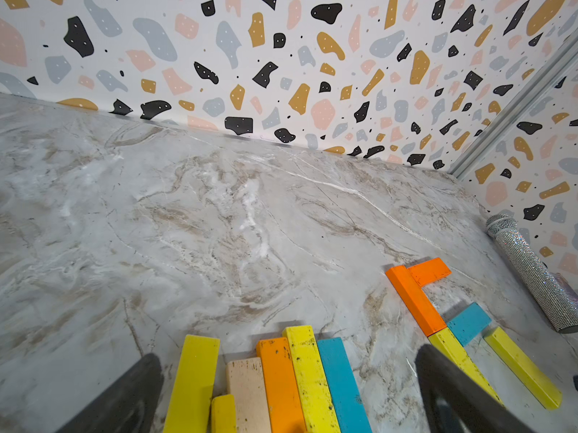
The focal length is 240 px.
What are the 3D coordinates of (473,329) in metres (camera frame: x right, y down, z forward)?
(0.245, 0.141, 0.331)

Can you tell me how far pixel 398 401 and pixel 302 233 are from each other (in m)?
0.208

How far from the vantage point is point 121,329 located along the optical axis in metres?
0.200

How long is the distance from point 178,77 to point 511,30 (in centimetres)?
64.4

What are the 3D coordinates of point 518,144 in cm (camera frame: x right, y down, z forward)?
(58.4, -17.1, 65.4)

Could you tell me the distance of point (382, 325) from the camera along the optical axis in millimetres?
299

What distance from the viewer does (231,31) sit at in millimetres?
382

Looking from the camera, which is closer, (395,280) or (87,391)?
(87,391)

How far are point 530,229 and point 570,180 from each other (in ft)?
0.402

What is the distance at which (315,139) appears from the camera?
1.846 ft

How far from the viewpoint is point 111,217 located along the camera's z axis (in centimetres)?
26.5

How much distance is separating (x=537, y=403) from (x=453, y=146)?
584 mm

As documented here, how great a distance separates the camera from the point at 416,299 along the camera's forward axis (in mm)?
331

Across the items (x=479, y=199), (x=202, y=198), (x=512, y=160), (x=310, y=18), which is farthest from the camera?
(x=479, y=199)

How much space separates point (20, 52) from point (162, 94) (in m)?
0.173

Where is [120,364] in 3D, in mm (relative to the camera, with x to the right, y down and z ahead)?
(-134, 111, 185)

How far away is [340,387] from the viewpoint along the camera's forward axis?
0.723 ft

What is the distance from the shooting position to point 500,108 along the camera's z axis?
657mm

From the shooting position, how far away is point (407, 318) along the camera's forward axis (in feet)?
1.052

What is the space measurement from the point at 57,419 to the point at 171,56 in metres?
0.424

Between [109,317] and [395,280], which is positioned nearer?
[109,317]

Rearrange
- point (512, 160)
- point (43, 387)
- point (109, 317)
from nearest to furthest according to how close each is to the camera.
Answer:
1. point (43, 387)
2. point (109, 317)
3. point (512, 160)

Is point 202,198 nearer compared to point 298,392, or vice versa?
point 298,392
